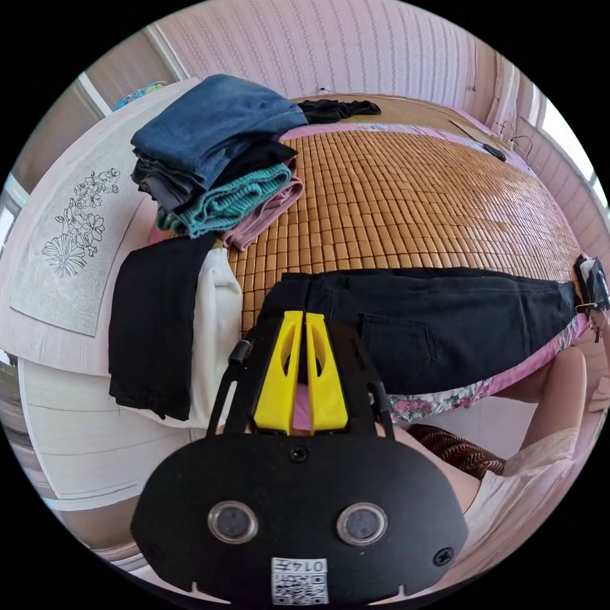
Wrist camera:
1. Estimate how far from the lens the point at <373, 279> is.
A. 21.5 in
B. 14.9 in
B
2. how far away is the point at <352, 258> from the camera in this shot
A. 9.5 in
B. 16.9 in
B
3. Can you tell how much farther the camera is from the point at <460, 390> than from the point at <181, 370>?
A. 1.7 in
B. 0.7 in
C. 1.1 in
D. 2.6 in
A
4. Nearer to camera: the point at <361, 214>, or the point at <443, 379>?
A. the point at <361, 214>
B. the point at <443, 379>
B
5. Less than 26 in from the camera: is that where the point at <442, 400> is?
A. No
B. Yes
B
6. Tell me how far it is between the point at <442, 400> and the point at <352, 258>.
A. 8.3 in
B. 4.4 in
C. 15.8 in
C
